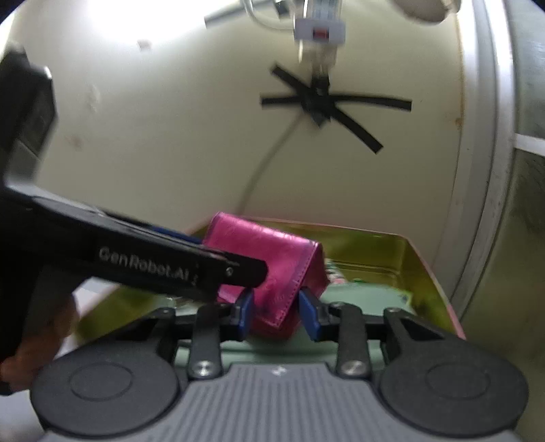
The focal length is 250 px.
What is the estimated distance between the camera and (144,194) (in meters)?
0.413

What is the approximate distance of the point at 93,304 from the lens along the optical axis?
0.169m

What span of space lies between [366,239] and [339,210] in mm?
70

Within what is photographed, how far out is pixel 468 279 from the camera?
33.1cm

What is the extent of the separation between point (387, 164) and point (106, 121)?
19.86 inches

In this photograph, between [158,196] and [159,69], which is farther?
[158,196]

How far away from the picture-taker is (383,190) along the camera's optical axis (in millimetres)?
366

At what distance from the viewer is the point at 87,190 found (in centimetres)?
42.4

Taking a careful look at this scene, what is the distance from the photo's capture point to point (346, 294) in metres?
0.201

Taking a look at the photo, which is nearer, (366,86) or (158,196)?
(366,86)

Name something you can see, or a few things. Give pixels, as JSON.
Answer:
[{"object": "teal pouch", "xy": [358, 299]}]

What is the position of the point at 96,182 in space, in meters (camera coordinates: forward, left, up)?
(0.414, 0.374, 0.108)

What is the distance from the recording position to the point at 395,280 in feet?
1.073

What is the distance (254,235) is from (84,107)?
1.641 ft

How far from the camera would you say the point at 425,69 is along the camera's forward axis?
0.279 meters

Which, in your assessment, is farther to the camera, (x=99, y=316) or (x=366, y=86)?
(x=366, y=86)

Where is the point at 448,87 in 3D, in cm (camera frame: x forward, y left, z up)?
(28.2, -27.0, 23.5)

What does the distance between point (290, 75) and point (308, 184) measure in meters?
0.169
